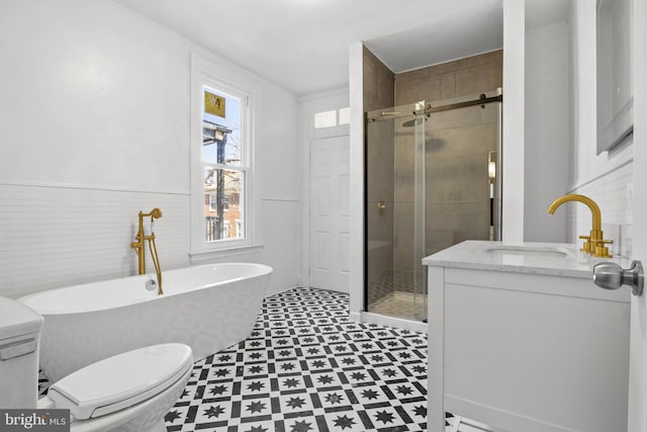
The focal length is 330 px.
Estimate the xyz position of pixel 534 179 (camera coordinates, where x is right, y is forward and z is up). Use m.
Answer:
(1.96, 3.05, 0.34)

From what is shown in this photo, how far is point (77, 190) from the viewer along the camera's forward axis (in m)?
2.42

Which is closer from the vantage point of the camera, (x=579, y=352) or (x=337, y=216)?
(x=579, y=352)

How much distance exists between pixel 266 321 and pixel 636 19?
3.26 meters

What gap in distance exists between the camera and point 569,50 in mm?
2852

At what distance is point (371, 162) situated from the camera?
336 centimetres

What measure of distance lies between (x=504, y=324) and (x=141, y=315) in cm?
196

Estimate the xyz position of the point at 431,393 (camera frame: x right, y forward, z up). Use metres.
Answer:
(0.44, 1.33, -0.72)

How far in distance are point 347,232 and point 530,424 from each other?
333 centimetres

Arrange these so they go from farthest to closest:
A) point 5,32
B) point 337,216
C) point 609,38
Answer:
point 337,216 → point 5,32 → point 609,38

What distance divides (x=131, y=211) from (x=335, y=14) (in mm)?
2405

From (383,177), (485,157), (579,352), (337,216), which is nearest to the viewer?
(579,352)

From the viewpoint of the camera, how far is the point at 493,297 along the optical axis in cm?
121

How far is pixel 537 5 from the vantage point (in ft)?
9.02

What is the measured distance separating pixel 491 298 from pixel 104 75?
3028 millimetres

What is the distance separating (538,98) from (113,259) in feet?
13.0

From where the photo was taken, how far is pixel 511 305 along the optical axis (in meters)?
1.18

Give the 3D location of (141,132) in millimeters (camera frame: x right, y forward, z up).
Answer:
(-1567, 2824, 721)

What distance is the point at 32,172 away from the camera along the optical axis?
2.21 m

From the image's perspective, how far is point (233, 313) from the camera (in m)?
2.63

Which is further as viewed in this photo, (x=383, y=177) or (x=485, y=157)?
(x=383, y=177)

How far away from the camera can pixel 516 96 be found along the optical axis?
260 cm

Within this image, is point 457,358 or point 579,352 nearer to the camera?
point 579,352
